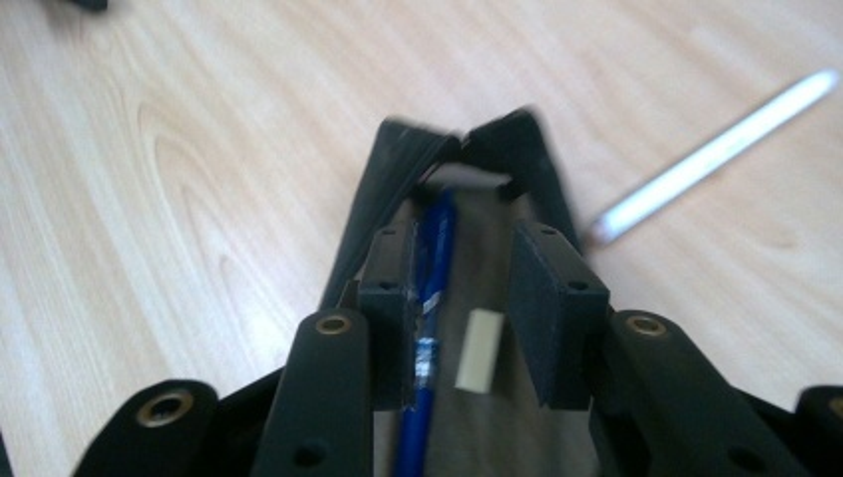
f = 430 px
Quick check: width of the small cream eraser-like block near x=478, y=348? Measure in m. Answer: Roughly 0.013 meters
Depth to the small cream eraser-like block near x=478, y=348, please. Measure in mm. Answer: Roughly 181 millimeters
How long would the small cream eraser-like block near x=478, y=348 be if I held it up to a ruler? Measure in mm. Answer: Roughly 34 millimeters
